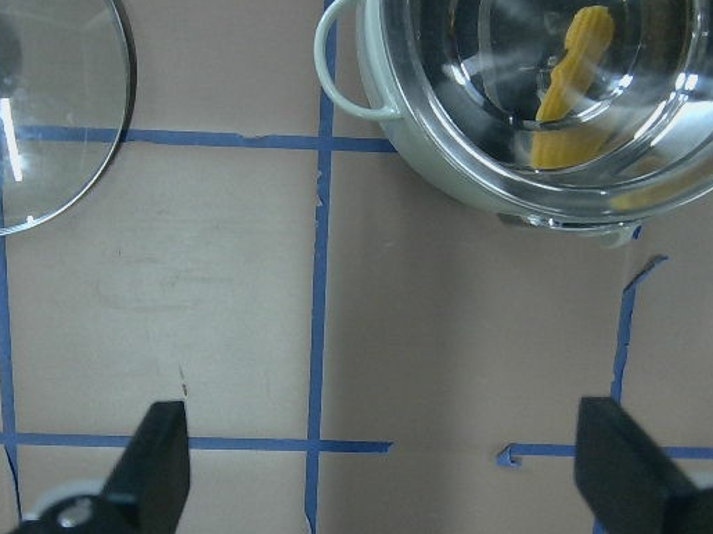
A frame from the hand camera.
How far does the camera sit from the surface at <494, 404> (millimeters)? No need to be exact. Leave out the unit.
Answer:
516
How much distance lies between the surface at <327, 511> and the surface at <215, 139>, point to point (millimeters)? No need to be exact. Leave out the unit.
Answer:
306
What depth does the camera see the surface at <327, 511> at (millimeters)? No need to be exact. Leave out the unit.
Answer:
525
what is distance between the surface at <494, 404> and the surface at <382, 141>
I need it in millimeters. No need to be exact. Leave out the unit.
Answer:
223
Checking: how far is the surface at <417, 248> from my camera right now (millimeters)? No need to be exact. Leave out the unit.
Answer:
489
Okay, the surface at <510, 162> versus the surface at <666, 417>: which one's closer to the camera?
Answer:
surface at <510, 162>
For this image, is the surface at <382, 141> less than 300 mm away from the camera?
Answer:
Nope
